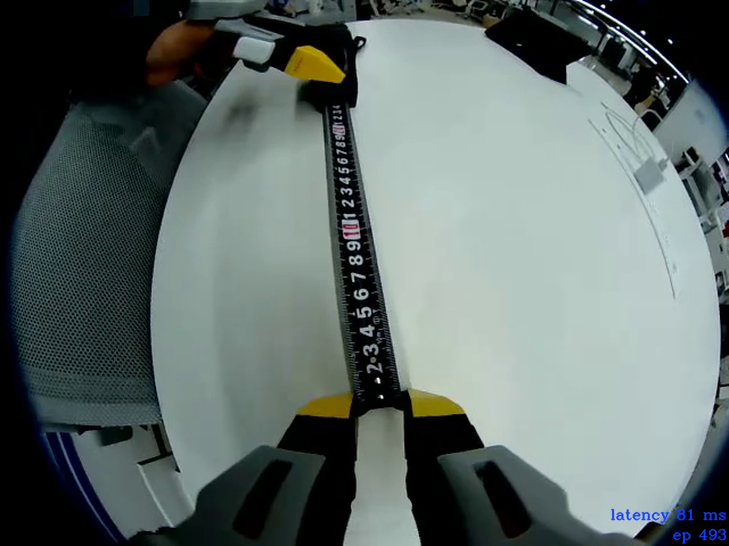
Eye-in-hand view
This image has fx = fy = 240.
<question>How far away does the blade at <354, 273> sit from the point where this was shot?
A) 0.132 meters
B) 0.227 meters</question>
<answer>A) 0.132 meters</answer>
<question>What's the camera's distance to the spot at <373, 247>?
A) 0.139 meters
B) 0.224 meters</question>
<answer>A) 0.139 meters</answer>
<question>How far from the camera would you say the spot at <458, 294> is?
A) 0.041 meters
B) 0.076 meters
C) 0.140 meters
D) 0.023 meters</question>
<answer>C) 0.140 meters</answer>
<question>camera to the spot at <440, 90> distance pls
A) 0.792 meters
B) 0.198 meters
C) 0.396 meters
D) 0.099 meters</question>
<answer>B) 0.198 meters</answer>
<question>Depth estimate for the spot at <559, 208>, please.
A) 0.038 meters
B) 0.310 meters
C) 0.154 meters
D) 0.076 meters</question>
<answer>C) 0.154 meters</answer>
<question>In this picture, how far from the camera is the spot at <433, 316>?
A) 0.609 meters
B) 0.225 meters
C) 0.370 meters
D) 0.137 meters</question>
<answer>D) 0.137 meters</answer>
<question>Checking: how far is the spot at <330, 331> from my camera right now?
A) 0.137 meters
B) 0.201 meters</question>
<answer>A) 0.137 meters</answer>
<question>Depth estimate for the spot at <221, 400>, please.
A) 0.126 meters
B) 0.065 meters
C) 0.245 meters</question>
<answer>A) 0.126 meters</answer>
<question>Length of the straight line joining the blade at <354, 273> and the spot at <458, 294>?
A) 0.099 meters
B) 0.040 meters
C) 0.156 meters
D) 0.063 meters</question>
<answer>D) 0.063 meters</answer>
